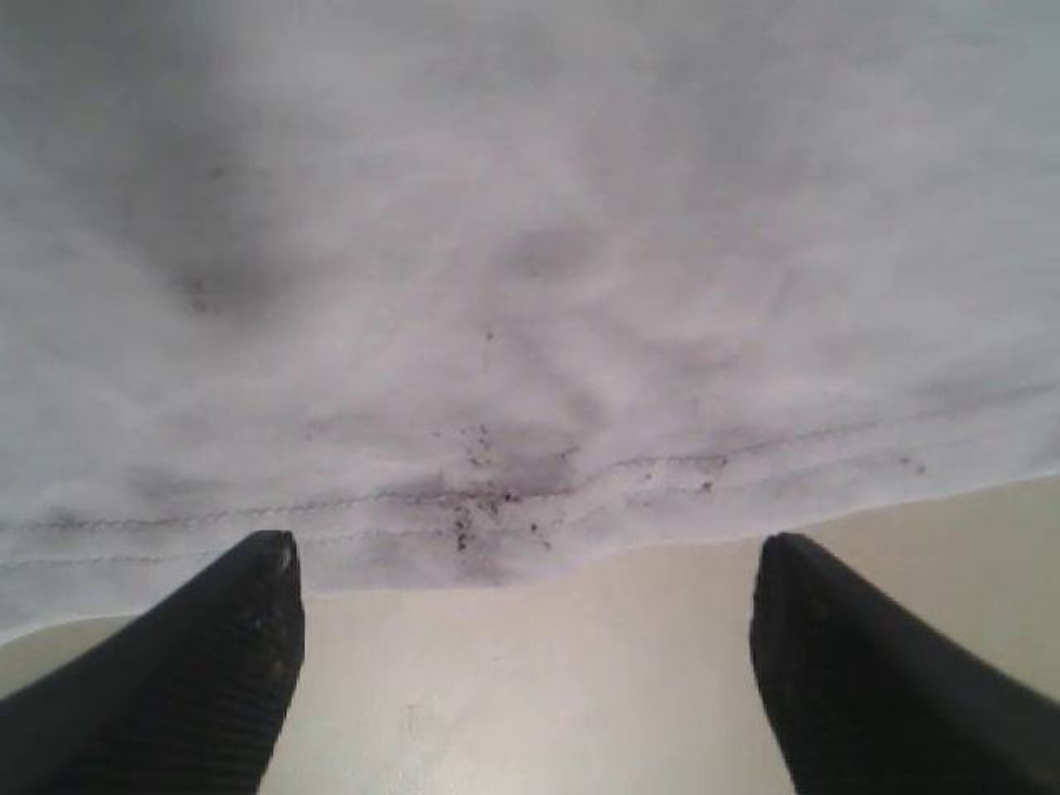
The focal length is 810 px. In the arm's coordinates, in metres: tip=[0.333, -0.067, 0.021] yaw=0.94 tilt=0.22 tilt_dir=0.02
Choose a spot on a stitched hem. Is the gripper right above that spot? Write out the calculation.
Stitched hem: pixel (497, 515)
Going straight down, the gripper lands at: (499, 398)
Offset right in the image ≈ 0.000 m
Offset up in the image ≈ -0.029 m
Image right, in the arm's axes = (cos(yaw), sin(yaw)) = (cos(0.94), sin(0.94)) = (0.590, 0.808)
Image up, in the arm's axes = (-sin(yaw), cos(yaw)) = (-0.808, 0.590)
Move = offset right · image right + offset up · image up = 0.000 · (0.590, 0.808) + (-0.029) · (-0.808, 0.590) = (0.023, -0.017) m
Goal = tip + move = (0.333, -0.067) + (0.023, -0.017) = (0.356, -0.084) m
Length of the move = √(0.023² + (-0.017)²) = 0.029 m
Lined up (within 0.02 m)? 0.029 ≥ 0.02, so no
